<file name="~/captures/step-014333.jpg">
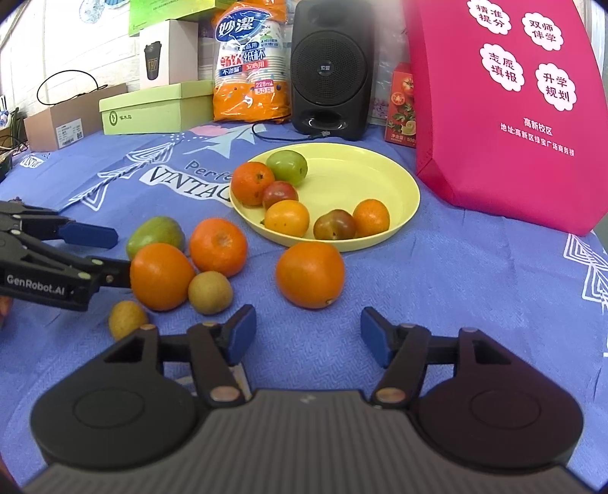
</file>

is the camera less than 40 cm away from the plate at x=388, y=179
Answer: Yep.
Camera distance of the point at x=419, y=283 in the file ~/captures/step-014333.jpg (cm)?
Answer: Estimated at 19.0 cm.
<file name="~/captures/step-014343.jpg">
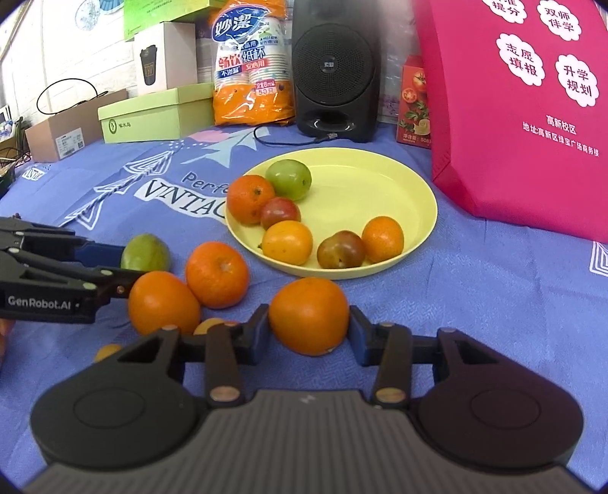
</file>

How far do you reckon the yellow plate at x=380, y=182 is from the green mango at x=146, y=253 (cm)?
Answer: Estimated: 22.7 cm.
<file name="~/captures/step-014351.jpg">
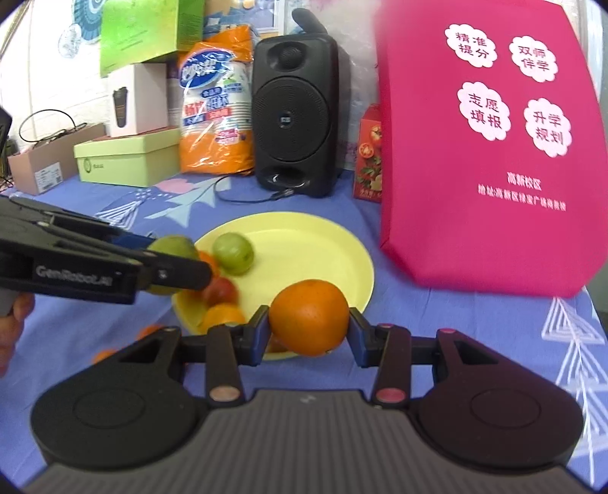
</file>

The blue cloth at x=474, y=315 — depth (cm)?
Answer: About 22.2 cm from the camera.
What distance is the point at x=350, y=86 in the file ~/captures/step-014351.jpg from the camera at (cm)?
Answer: Roughly 40.7 cm from the viewpoint.
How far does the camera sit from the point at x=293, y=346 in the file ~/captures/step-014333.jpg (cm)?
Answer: Roughly 14.9 cm from the viewpoint.
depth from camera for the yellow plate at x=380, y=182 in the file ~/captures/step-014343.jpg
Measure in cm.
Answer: Somewhere near 28.2 cm.
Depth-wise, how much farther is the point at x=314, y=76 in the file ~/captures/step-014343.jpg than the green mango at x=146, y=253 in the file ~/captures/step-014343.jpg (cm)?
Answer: The gap is 17.0 cm.
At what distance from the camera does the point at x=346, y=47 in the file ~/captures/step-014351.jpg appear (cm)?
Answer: I'd say 38.2 cm.
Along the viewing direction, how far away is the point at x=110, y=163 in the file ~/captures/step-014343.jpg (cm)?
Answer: Approximately 38.8 cm.
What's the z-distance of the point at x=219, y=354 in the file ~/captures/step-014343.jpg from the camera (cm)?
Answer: Around 7.3 cm.
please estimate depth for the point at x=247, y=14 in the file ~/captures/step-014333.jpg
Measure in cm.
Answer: The camera is 38.2 cm from the point at x=247, y=14 in the file ~/captures/step-014333.jpg.
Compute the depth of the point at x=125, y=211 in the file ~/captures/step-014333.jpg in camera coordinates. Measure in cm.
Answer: Around 25.2 cm.
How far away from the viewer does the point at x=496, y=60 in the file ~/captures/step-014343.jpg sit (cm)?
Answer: 20.1 cm or so.
